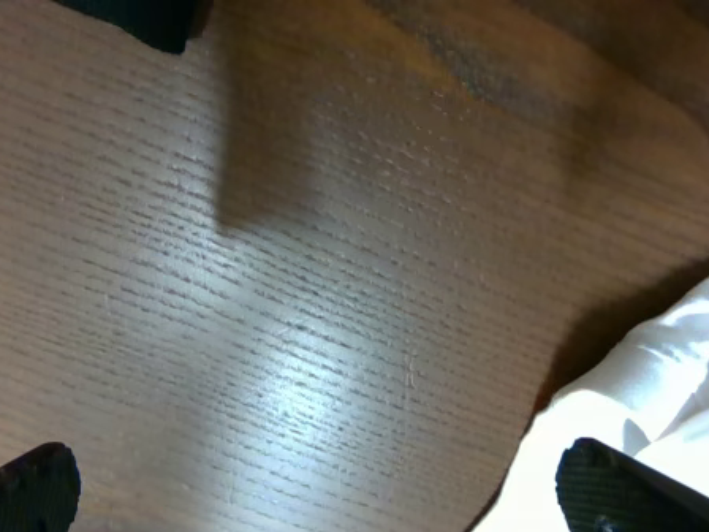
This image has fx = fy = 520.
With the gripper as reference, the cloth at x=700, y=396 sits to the right.
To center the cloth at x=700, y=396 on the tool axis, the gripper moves 0.116 meters right and 0.025 meters down.
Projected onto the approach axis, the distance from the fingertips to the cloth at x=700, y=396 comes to 0.052 meters.
